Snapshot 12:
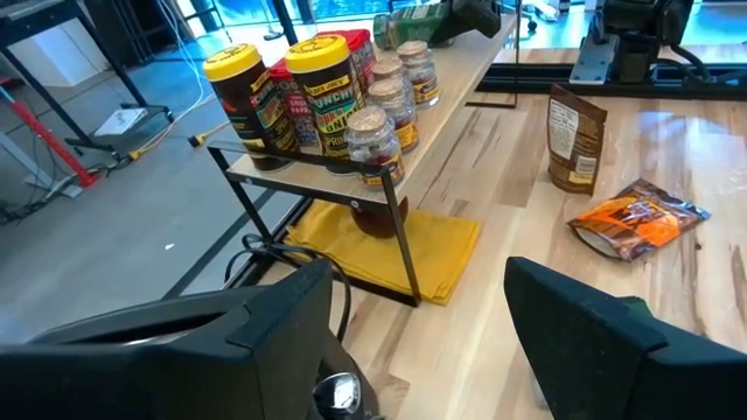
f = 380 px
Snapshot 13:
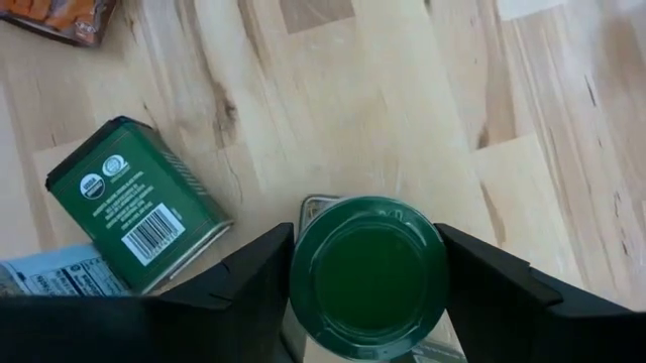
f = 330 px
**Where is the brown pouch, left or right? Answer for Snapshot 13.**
Left

